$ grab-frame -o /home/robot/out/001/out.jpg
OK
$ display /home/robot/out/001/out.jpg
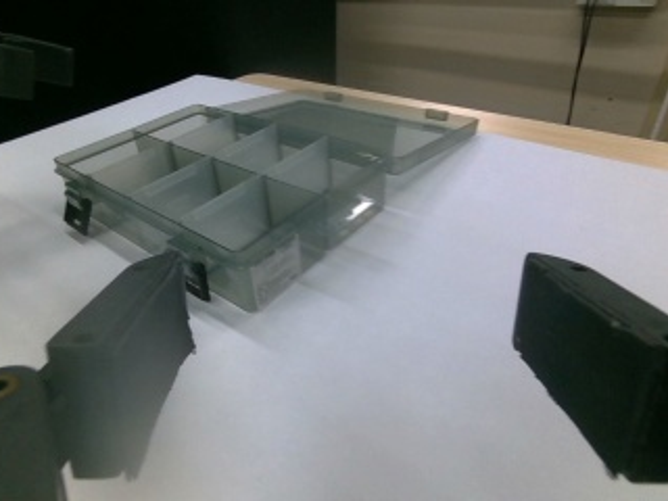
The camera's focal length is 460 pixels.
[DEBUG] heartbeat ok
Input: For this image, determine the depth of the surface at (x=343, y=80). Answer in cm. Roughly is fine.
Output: approx. 176 centimeters
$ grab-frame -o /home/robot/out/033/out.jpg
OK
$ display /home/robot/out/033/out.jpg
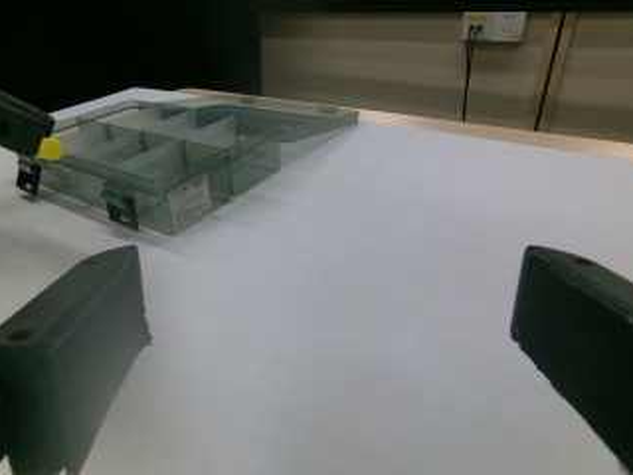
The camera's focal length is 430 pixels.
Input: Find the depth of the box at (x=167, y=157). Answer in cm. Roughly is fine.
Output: approx. 31 centimeters
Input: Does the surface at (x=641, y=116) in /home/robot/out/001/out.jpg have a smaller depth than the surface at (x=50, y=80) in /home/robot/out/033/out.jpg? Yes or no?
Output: no
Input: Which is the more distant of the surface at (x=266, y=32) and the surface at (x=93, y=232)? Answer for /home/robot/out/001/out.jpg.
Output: the surface at (x=266, y=32)
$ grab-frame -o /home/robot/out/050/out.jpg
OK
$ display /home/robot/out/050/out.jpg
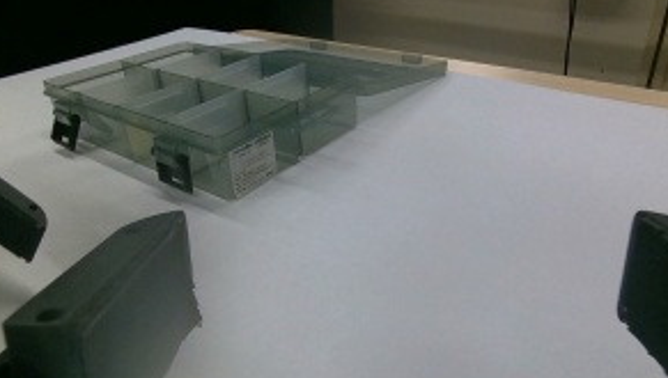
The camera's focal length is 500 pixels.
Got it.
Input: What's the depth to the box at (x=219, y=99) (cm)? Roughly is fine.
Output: approx. 32 centimeters
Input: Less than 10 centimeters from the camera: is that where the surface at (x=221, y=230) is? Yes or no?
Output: no
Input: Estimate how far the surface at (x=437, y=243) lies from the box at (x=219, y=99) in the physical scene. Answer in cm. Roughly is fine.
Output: approx. 17 centimeters
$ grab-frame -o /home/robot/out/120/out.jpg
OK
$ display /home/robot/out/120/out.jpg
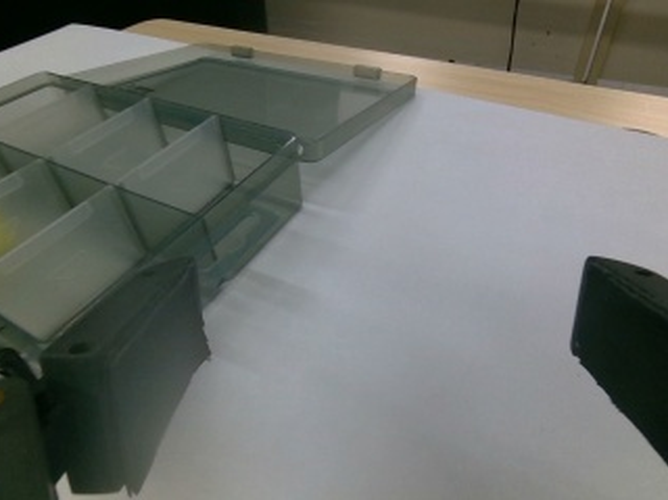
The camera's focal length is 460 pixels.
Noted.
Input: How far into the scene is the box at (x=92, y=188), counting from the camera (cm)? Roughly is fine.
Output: approx. 20 centimeters
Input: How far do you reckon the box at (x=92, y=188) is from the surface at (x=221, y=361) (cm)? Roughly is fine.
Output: approx. 10 centimeters
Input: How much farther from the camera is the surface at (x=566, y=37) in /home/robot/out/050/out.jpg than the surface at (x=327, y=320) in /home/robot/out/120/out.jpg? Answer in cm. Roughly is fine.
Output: 121 centimeters
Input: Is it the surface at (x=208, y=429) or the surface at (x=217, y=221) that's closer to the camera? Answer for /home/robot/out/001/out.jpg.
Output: the surface at (x=208, y=429)
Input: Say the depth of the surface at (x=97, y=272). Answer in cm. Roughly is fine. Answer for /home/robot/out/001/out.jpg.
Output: approx. 26 centimeters
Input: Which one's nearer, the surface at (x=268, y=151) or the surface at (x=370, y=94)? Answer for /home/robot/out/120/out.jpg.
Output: the surface at (x=268, y=151)
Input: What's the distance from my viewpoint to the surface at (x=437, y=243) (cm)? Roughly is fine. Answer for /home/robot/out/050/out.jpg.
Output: approx. 24 centimeters
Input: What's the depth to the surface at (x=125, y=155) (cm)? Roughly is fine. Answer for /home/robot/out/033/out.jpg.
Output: approx. 33 centimeters
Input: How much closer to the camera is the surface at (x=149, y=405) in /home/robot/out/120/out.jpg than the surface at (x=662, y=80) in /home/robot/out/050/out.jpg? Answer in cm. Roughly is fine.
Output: 123 centimeters
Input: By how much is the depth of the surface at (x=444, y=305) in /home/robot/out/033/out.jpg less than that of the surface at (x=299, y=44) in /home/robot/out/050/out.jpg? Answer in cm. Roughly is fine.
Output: 36 centimeters
